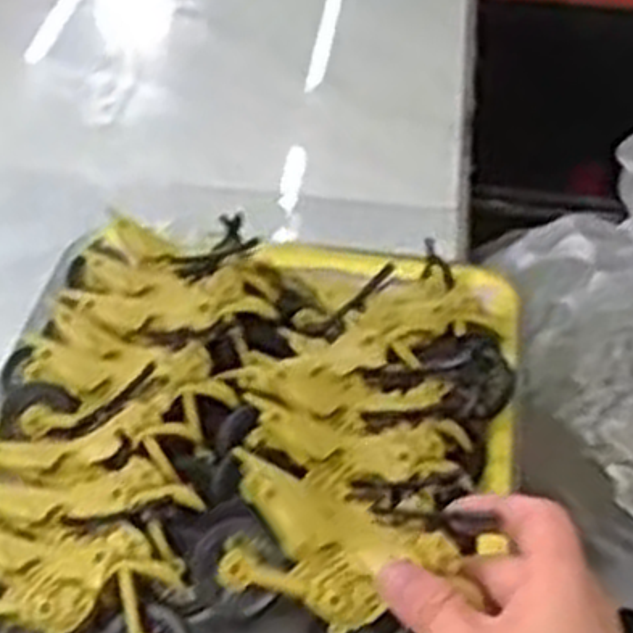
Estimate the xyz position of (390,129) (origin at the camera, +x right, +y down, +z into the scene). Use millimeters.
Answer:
(52, -133, 944)

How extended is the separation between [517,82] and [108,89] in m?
0.63

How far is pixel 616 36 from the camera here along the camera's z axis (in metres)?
1.42

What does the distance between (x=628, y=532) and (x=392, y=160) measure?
1.213ft

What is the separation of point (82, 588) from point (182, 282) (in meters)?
0.20

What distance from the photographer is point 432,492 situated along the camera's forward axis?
0.57m

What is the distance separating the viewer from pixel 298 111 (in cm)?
98.3

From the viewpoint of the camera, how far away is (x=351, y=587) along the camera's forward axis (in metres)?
0.49

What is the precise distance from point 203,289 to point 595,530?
23.0 cm

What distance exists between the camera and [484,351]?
2.171 ft

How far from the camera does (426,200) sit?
2.783 ft

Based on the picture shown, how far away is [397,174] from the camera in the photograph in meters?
0.88

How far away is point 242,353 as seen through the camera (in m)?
0.64

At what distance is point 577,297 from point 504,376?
66 mm

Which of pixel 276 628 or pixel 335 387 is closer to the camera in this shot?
pixel 276 628

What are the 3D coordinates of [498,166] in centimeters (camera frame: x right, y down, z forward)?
(21.1, -17.3, 155.1)

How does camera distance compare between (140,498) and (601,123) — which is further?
(601,123)

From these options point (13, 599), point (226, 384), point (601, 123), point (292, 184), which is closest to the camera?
point (13, 599)

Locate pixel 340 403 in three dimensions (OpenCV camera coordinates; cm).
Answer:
(1.1, 4.1, 60.6)

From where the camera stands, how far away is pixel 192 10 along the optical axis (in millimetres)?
1133

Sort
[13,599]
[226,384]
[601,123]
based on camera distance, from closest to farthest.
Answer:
[13,599] → [226,384] → [601,123]

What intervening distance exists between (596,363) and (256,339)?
0.17 metres

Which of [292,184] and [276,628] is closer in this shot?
[276,628]
